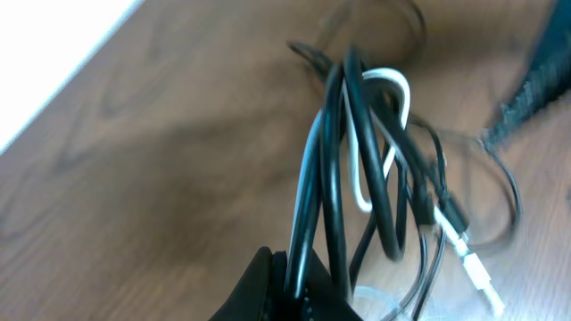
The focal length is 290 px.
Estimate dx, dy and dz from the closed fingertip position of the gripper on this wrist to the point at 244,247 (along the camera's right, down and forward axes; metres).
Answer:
(-0.045, 0.061, 0.221)

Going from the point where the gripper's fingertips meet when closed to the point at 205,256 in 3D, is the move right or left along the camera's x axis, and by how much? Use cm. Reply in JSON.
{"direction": "left", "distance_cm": 8.9}

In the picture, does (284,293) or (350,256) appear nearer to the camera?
(284,293)

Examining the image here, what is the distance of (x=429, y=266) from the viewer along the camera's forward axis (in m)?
0.29

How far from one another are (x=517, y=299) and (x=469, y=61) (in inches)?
10.80

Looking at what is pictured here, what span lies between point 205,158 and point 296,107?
131 millimetres

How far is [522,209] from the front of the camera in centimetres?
29.7

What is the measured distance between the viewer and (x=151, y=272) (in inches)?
12.52

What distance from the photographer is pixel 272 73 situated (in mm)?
393

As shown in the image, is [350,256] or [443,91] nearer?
[350,256]

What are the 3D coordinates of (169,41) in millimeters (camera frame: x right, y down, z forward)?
(-178, -181, 436)

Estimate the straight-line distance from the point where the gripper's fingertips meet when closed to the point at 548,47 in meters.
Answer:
0.14

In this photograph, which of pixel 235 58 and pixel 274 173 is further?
pixel 235 58

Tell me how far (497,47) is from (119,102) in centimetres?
51.2

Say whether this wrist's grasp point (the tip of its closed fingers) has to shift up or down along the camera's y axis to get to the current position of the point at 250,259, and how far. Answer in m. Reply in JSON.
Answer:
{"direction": "down", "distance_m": 0.073}

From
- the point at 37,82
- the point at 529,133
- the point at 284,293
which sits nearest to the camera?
the point at 284,293

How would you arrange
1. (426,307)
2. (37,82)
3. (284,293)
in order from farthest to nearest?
(37,82)
(426,307)
(284,293)

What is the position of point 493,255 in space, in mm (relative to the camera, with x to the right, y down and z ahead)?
(205, 94, 285)

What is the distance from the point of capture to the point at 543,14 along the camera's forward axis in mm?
376

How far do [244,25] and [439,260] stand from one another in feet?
1.30

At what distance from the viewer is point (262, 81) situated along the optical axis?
39.0 cm

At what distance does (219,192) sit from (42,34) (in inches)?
12.86

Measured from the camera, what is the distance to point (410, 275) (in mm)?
288

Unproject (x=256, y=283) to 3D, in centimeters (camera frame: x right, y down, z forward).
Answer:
(-0.7, 2.9, 7.0)

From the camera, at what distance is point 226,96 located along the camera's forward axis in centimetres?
38.9

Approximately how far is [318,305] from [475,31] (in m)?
0.45

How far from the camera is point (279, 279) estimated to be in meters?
0.08
